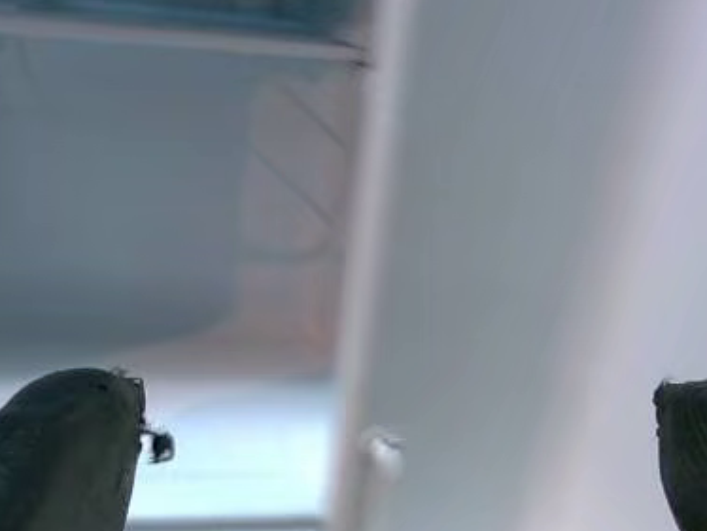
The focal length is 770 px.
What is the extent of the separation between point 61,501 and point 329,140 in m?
0.402

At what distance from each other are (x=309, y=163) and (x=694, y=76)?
12.44 inches

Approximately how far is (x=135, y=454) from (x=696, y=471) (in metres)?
0.069

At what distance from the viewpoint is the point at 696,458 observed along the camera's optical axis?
0.089 metres

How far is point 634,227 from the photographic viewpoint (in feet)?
0.588

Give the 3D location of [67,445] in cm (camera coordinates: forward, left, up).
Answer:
(7.3, 2.8, -1.7)

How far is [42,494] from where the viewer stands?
66mm

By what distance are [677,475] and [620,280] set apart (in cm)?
9.3

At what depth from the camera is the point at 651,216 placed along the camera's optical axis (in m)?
0.178

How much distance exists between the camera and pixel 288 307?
1.611 ft

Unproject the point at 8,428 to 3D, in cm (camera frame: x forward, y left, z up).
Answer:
(7.3, 3.4, -1.6)

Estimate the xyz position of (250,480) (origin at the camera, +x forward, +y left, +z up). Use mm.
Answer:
(357, 49, -102)

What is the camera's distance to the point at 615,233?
18.1cm

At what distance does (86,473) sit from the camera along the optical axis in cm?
7.6

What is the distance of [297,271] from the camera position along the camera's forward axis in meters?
0.491

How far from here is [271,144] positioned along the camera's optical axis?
46.6cm

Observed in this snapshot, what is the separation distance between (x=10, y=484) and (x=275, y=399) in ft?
1.196
